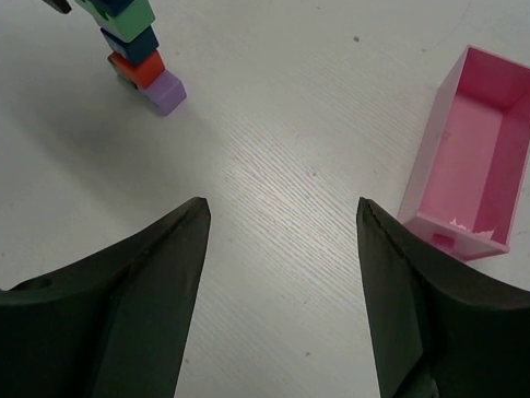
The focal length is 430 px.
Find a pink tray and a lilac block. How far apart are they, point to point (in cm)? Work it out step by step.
Pink tray: at (461, 194), depth ≈ 40.5 cm
Lilac block: at (165, 92), depth ≈ 39.3 cm
Difference across the image ≈ 29.3 cm
Depth difference = 40.5 - 39.3 = 1.2 cm
Total distance = √(difference across the image² + depth difference²) = √(29.3² + 1.2²) = 29.3 cm
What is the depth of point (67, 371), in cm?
6.2
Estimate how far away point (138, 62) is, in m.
0.361
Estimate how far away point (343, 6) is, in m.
0.470
